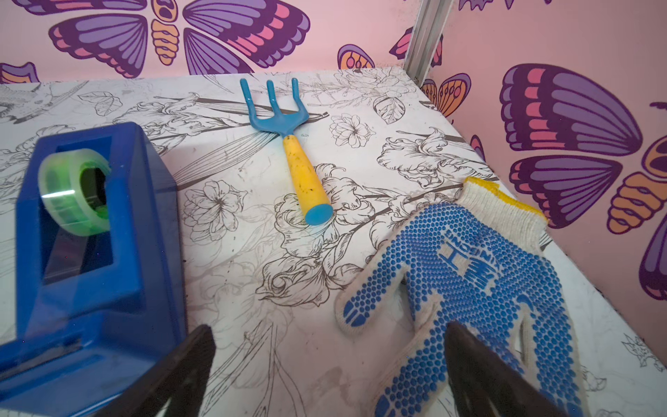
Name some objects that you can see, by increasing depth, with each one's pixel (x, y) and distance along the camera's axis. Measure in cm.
- blue tape dispenser: [100, 297]; 11.4 cm
- green tape roll: [71, 184]; 12.1 cm
- blue dotted work glove: [476, 261]; 18.6 cm
- yellow blue hand fork: [316, 209]; 19.1 cm

